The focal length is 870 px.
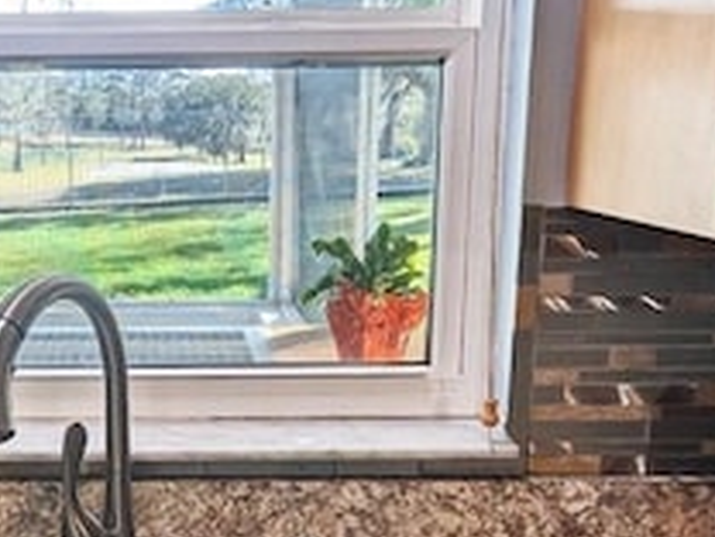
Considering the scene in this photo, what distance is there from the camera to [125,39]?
43.8 inches

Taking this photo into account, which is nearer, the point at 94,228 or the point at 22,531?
the point at 22,531

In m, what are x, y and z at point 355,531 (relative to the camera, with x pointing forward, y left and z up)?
(1.14, 0.02, -0.33)

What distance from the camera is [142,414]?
3.91 feet

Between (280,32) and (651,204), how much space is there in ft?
1.63

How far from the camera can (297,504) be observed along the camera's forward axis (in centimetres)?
112

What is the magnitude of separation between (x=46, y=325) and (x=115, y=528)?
0.35m

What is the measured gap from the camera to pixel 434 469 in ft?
3.82

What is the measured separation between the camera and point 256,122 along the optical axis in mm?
1229

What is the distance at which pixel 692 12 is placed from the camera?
0.93 meters

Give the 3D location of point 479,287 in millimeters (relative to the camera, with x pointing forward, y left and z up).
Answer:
(1273, -147, -24)

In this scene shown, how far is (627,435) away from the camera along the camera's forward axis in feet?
4.00

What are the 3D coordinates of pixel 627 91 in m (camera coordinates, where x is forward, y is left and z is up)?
(1.04, -0.27, 0.19)

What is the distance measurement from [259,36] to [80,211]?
1.16ft

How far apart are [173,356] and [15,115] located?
1.35 ft

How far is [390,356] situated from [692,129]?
524 millimetres

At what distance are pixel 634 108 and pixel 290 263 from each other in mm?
493

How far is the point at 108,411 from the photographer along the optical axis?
964 mm

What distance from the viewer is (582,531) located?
1203mm
